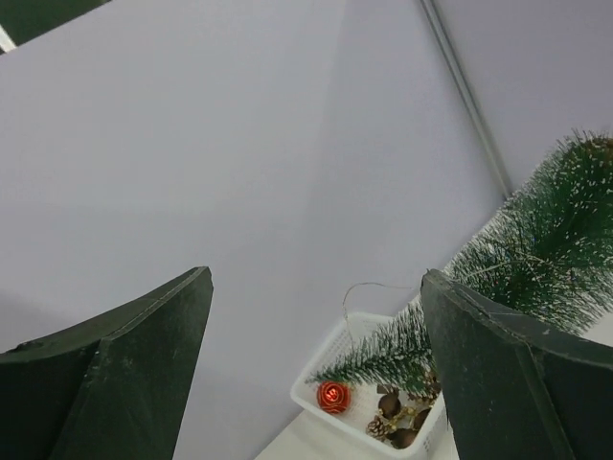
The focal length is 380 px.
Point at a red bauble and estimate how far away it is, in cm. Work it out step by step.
Location: (332, 395)
Endpoints: (317, 397), (350, 397)
Size in the image = 350 - 317 = 33 px
True size ≈ 7.3 cm
Depth = focal length * true size / size in the image = 380 * 7.3 / 33 = 84.1 cm
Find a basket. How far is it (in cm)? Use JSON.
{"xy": [307, 400], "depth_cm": 83.2}
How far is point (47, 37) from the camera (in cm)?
62.7
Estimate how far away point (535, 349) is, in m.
0.073
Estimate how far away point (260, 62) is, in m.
0.786
